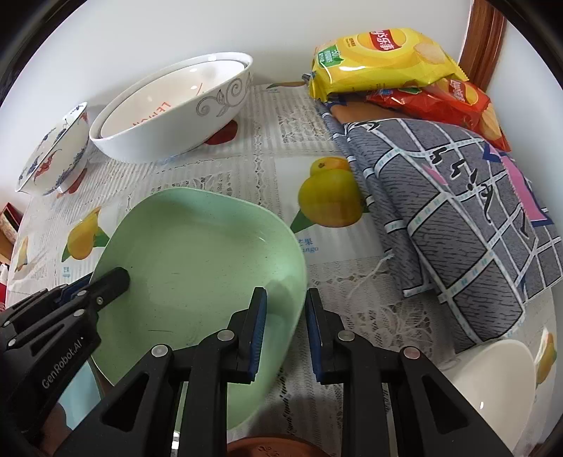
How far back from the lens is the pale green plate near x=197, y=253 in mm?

141 mm

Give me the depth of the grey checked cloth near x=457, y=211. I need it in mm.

91 mm

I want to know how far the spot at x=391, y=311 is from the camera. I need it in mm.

123 mm

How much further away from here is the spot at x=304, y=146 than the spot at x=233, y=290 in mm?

62 mm

